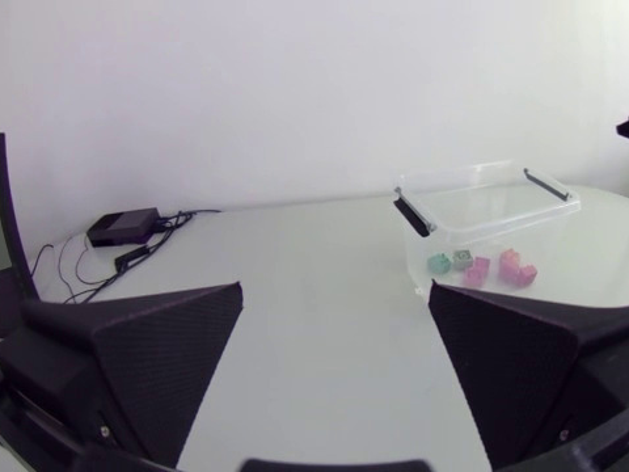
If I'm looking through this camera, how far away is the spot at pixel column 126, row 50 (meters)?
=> 0.574m, roughly.
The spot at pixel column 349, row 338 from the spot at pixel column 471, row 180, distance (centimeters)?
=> That's roughly 34.5cm.
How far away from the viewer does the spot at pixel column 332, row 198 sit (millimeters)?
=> 814mm or so.
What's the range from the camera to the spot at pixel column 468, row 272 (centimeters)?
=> Around 36.4cm.
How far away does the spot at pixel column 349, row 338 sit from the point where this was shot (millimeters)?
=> 421mm.
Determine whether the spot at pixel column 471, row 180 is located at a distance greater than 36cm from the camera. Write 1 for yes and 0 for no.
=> 1
